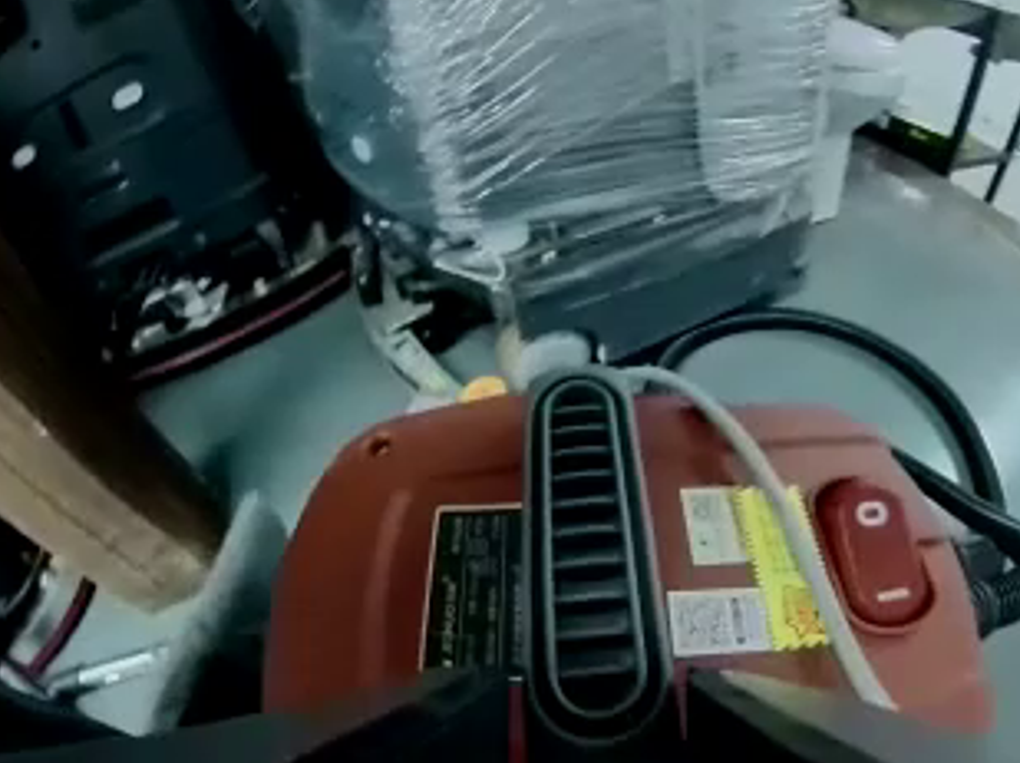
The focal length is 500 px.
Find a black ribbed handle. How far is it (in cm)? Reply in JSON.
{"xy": [589, 540], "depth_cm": 11.7}
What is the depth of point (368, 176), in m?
0.554
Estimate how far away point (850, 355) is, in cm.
79.2
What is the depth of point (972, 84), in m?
1.059
